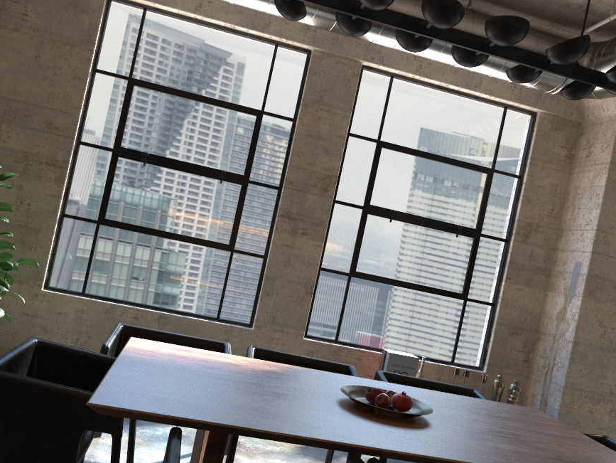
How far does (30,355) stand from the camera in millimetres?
2872

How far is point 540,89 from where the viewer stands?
5429 mm

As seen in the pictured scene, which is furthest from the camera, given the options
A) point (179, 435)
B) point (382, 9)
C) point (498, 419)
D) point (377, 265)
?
point (377, 265)

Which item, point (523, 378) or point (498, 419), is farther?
point (523, 378)

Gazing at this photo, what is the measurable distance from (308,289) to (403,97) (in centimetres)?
196

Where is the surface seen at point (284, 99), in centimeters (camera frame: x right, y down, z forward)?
(-21, -117, 565)

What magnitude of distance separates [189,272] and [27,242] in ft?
4.37

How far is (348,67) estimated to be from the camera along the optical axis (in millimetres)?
5668

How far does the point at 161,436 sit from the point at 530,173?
4.05 meters

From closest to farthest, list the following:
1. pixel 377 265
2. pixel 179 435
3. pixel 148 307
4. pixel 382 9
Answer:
pixel 179 435, pixel 382 9, pixel 148 307, pixel 377 265

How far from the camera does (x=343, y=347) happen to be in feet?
18.6

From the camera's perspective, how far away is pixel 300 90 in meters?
5.64

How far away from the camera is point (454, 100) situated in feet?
19.4

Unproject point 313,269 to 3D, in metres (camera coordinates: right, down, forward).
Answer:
(0.05, 0.34, 5.63)

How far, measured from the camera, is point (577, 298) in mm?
5494

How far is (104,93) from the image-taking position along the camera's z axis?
5.40 m

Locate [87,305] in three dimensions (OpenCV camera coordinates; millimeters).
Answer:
(-1851, 620, 5313)

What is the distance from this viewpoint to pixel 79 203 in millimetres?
5370

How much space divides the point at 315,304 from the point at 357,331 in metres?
0.47

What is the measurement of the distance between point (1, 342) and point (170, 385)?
3326 millimetres

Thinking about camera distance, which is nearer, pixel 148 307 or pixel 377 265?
pixel 148 307

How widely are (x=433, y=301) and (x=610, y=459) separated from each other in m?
3.08

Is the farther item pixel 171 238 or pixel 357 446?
pixel 171 238
